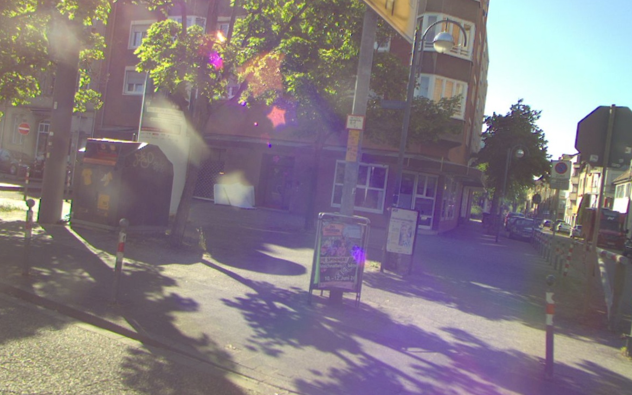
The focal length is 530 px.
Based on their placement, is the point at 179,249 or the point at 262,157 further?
the point at 262,157

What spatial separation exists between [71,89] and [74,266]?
465 cm

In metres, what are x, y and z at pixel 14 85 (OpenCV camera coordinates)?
(-6.35, -2.27, 10.98)

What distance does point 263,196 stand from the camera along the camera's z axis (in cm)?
2842

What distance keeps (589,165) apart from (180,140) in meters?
9.52

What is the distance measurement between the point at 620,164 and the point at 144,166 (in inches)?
327

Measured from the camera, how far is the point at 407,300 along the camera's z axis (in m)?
8.44

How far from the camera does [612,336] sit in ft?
25.8

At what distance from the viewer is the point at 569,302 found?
10.6 m

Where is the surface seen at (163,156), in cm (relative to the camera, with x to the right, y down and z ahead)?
(-320, -82, 1106)

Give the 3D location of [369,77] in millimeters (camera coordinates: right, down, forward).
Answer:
(700, -1542, 7164)

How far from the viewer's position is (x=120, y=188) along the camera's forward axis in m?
9.99

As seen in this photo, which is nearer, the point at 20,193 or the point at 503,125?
the point at 20,193

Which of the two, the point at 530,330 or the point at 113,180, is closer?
the point at 530,330

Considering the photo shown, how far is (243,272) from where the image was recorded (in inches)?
338

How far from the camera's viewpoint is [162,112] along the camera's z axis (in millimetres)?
13548

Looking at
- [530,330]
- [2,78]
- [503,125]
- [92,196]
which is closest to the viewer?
[530,330]

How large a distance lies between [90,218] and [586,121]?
29.2 ft

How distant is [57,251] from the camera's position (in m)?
8.22

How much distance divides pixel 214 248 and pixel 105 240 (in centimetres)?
207

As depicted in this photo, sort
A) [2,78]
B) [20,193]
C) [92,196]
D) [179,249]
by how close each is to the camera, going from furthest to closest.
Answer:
1. [20,193]
2. [2,78]
3. [92,196]
4. [179,249]

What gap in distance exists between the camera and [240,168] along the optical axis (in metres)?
28.1

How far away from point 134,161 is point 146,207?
3.32 ft
